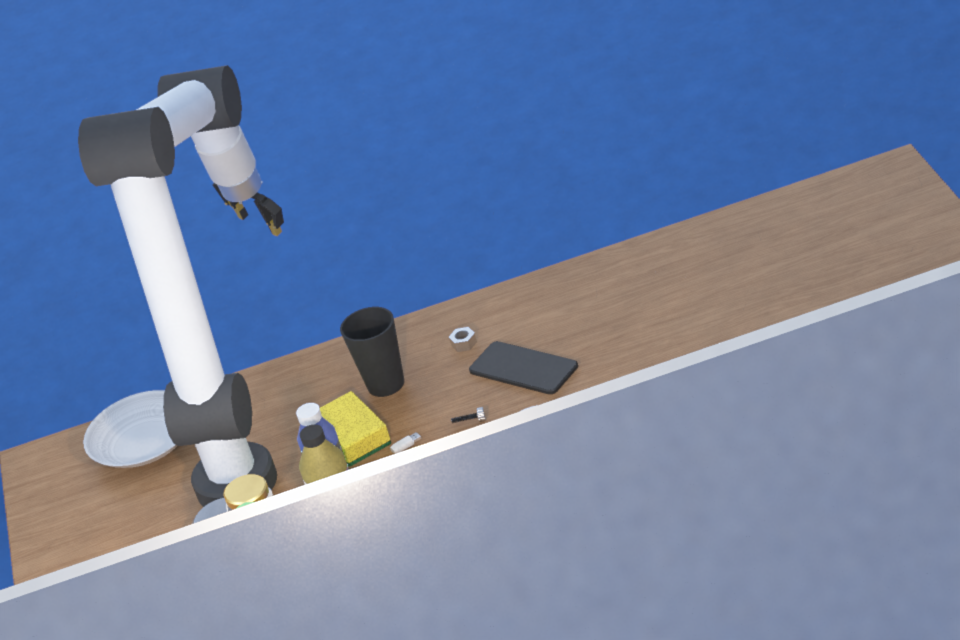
**What's the camera's distance to the sponge located at (x=356, y=427) (feet)?**
About 9.3 ft.

**Distance of the spot at (x=87, y=104) from the lens (feet)?**
Around 17.7 ft.

**What's the camera depth reading for the USB stick located at (x=405, y=443) (feet)?**
9.3 ft from the camera.

**Is it the case that the spot at (x=542, y=12) is closer to the camera than the nut located at (x=462, y=339)?**
Nope

**Next, the distance between the spot at (x=483, y=364) and the phone located at (x=523, y=367). Report lengths in feet.**
Close to 0.2 ft.

